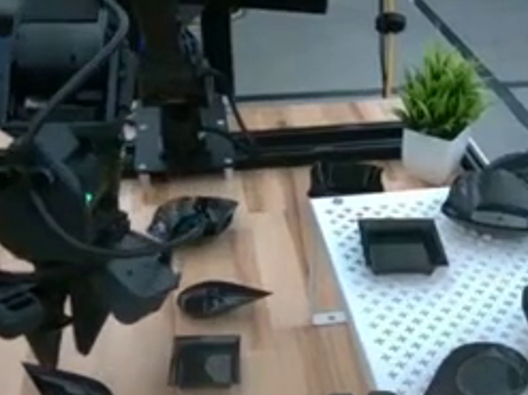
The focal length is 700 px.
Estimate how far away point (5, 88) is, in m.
0.46
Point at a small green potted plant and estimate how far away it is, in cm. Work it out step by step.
Pixel: (443, 105)
Opposite edges: (408, 169), (461, 59)
Size in the image = √((461 - 408)² + (169 - 59)²) = 122 px
Real size ≈ 14.3 cm
Distance = focal length × real size / size in the image = 700 × 14.3 / 122 = 82.0 cm
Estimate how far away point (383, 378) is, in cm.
44.6
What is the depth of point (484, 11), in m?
3.98
